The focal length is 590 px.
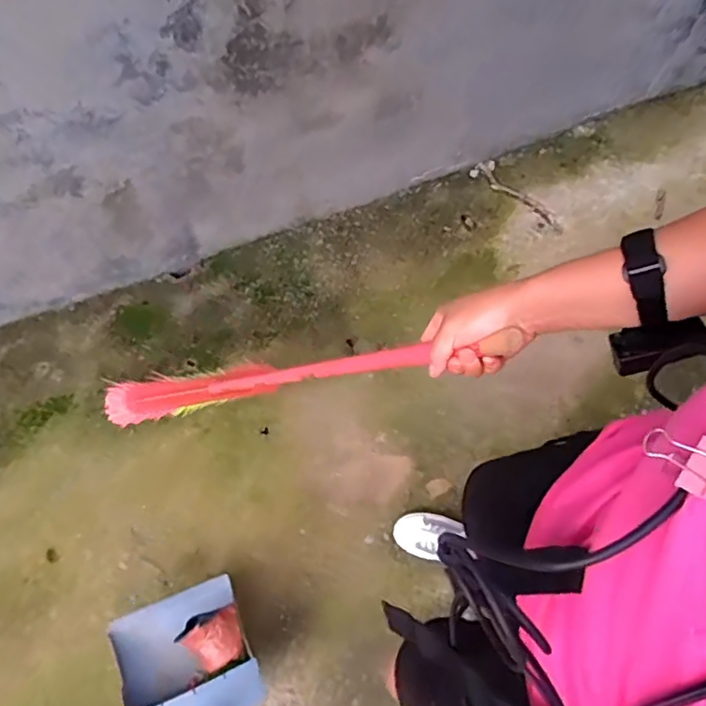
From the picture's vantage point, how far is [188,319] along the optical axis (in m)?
1.509

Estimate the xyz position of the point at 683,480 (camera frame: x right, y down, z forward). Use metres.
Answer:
(0.137, 0.053, 0.247)

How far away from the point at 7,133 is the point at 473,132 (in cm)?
107.6

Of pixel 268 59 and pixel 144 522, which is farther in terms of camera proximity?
pixel 144 522

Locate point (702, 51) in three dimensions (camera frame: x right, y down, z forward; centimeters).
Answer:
(95.1, -82.1, 161.5)

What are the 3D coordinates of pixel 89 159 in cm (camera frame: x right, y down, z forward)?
(-48.6, -35.7, 109.6)

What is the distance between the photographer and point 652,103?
1760mm

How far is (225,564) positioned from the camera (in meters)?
1.333

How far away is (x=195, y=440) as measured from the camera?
1413mm

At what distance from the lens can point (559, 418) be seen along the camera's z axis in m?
1.450

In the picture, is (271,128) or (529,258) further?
(529,258)

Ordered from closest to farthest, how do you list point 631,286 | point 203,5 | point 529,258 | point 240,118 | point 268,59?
point 631,286 < point 203,5 < point 268,59 < point 240,118 < point 529,258

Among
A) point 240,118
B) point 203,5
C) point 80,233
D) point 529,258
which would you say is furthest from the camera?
point 529,258

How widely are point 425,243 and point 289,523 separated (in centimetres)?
81.3

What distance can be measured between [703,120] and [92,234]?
5.648 ft

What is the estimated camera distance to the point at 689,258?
1.371ft

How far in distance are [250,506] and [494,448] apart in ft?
1.967

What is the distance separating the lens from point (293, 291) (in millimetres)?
1552

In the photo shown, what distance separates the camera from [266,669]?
4.158 ft

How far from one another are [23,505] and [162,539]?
344 millimetres

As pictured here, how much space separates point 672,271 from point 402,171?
4.086 ft

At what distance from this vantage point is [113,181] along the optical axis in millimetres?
1179
